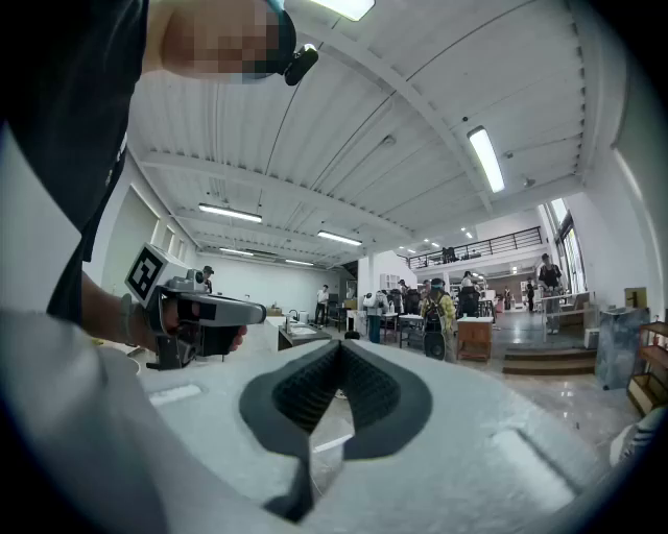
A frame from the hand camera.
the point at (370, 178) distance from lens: 2.2 m
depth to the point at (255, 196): 2.6 m
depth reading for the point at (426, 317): 2.1 m
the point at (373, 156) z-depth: 1.8 m
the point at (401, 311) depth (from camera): 4.3 m
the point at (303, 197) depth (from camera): 2.4 m
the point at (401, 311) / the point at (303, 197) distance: 4.0 m
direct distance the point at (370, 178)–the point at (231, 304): 2.5 m
